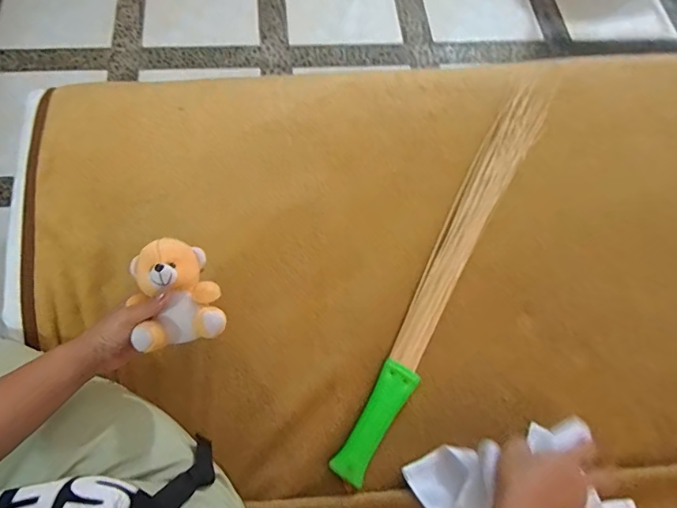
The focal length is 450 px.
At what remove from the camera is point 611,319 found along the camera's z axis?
0.710m

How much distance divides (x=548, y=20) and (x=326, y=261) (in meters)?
1.668

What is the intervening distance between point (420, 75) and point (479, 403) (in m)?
0.564

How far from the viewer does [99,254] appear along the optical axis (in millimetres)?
628

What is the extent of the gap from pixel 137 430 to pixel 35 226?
1.165ft

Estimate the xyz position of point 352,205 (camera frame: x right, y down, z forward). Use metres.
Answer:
(0.019, -0.076, 0.726)

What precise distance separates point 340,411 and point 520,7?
1.794m

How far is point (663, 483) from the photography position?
2.142 ft

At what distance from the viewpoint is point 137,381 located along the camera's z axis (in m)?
0.605

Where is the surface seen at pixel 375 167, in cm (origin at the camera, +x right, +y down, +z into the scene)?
(5.7, -14.1, 75.7)

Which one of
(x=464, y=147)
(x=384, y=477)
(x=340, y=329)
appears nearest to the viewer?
(x=384, y=477)

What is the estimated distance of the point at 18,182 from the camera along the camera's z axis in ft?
2.225

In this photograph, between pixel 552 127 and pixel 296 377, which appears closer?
pixel 296 377

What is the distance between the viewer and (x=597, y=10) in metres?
1.894

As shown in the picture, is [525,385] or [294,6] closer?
[525,385]

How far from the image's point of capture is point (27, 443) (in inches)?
17.39

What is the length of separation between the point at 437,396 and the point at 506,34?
1569mm

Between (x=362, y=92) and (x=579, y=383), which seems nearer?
(x=579, y=383)

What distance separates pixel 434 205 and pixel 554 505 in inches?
16.17

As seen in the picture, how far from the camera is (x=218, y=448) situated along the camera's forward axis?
0.584m

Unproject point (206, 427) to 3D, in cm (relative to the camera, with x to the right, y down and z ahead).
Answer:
(-17.7, 23.2, 59.1)

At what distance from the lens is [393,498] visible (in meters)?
0.569

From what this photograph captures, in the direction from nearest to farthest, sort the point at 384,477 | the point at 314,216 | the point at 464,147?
the point at 384,477 → the point at 314,216 → the point at 464,147
